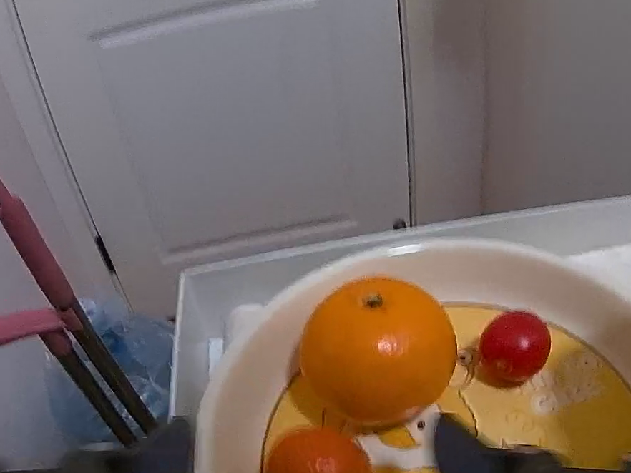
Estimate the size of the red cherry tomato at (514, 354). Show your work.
True size: about 3.2 cm
Edges: (514, 310), (514, 386)
Apparent size = 386 - 310 = 76 px
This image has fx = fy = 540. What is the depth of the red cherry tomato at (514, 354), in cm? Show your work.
Depth = focal length * true size / apparent size = 540 * 3.2 / 76 = 22.7 cm
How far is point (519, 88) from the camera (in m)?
0.934
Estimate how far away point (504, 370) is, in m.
0.210
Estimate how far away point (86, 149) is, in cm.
105.0
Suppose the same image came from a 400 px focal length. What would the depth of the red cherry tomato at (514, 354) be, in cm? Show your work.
Depth = focal length * true size / apparent size = 400 * 3.2 / 76 = 16.8 cm
